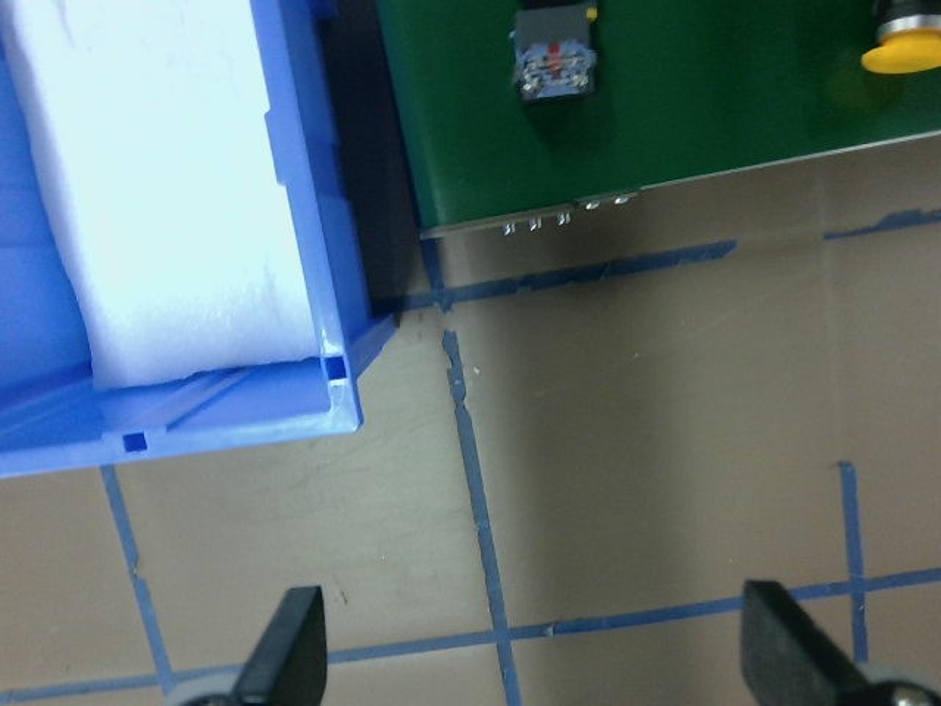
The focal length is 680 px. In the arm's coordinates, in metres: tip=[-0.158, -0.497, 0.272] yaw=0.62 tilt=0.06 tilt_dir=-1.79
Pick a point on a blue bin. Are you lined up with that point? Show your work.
Blue bin: pixel (56, 422)
Where the gripper would land: (515, 379)
Offset right in the picture ≈ -0.236 m
Offset up in the picture ≈ -0.001 m
Picture right, in the arm's axes = (cos(yaw), sin(yaw)) = (cos(0.62), sin(0.62)) = (0.814, 0.581)
Picture up, in the arm's axes = (-sin(yaw), cos(yaw)) = (-0.581, 0.814)
Move = offset right * picture right + offset up * picture up = -0.236 * (0.814, 0.581) + (-0.001) * (-0.581, 0.814) = (-0.192, -0.138) m
Target = tip + move = (-0.158, -0.497) + (-0.192, -0.138) = (-0.350, -0.635) m
Distance to move = sqrt((-0.192)^2 + (-0.138)^2) = 0.236 m
Lined up (within 0.02 m)? 0.236 >= 0.02, so no
